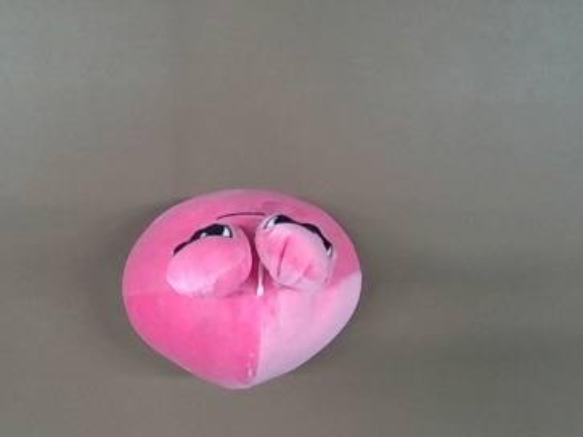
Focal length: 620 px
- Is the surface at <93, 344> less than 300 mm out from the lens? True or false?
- False.
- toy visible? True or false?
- True.
